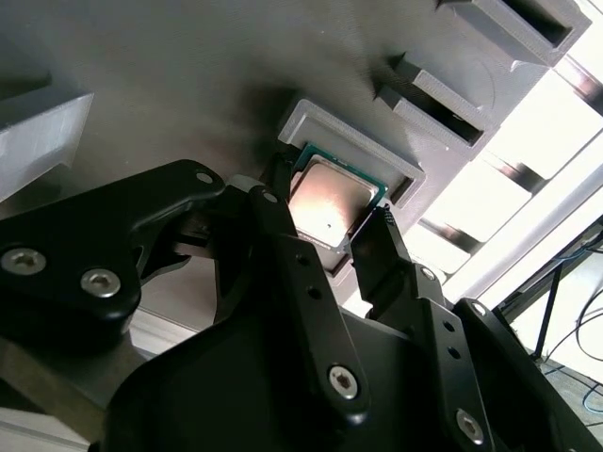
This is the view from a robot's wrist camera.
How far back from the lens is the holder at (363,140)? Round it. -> 14 centimeters
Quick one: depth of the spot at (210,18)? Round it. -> 13 centimeters
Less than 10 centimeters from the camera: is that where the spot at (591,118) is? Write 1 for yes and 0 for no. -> 0
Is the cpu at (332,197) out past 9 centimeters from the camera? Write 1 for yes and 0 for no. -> 1
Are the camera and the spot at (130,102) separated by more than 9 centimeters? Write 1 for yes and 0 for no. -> 1
